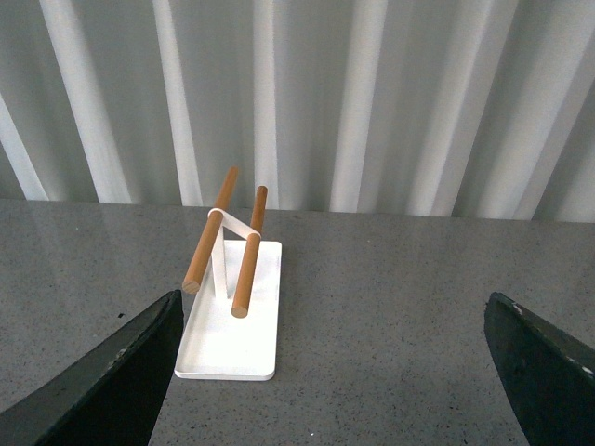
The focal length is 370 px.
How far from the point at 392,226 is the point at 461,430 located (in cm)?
38.1

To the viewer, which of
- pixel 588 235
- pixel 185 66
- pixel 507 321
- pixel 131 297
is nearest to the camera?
pixel 507 321

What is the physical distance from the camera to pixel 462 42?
0.565 m

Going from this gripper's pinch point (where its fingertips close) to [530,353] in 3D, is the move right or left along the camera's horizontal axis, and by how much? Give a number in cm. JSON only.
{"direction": "right", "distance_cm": 4.3}

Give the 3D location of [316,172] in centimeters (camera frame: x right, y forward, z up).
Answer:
(3.6, 70.4, 10.7)

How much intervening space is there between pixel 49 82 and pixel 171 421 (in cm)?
58.6

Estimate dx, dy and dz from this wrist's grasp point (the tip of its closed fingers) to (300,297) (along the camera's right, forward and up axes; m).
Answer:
(-0.004, 0.402, -0.072)

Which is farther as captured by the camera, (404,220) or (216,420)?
(404,220)

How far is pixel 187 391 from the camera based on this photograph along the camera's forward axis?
1.243 feet

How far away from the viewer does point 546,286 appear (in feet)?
1.803

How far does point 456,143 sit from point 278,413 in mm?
520

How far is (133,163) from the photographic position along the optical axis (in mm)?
683

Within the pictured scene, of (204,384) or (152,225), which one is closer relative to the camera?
(204,384)

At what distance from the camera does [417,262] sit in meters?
0.585

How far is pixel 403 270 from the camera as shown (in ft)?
1.851

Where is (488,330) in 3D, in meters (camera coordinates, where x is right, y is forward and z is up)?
(0.051, 0.099, -0.027)

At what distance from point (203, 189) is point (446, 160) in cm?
44.1

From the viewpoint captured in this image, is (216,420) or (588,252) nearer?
(216,420)

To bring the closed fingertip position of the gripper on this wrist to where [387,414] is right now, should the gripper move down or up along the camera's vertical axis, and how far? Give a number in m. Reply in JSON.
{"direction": "down", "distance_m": 0.164}

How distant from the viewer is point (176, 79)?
0.569m

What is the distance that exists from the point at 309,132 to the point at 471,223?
0.352 meters

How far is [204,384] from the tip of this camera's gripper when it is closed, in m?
0.336

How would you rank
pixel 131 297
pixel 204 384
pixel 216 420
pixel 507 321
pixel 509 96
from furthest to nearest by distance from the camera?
pixel 509 96 → pixel 131 297 → pixel 204 384 → pixel 216 420 → pixel 507 321

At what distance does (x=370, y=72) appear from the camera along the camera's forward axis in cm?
57.1

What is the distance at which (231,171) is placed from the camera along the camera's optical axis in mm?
488

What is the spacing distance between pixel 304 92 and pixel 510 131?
0.373 m

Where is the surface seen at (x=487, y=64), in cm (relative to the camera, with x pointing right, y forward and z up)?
(29.8, 57.6, 25.8)
